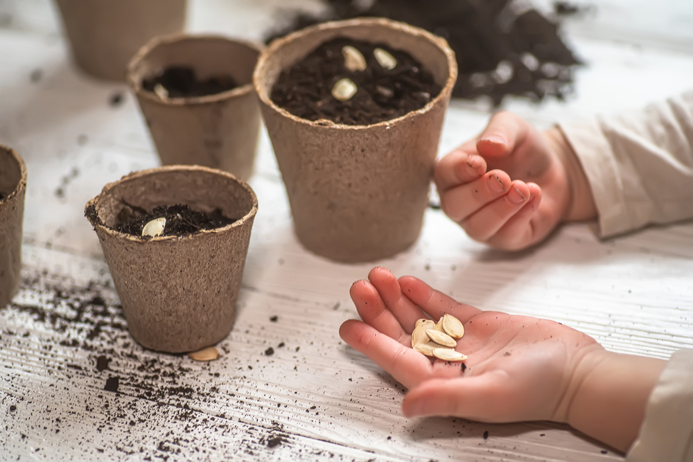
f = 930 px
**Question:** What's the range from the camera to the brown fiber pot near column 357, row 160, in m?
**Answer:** roughly 0.464m

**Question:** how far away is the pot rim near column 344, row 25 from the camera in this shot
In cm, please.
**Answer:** roughly 52.2cm

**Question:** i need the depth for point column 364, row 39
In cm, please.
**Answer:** roughly 52.7cm

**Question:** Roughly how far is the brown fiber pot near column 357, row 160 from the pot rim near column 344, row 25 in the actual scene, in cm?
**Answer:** roughly 9.9cm

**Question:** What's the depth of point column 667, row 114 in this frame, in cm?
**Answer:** roughly 51.3cm

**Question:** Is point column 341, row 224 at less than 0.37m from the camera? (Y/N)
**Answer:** N

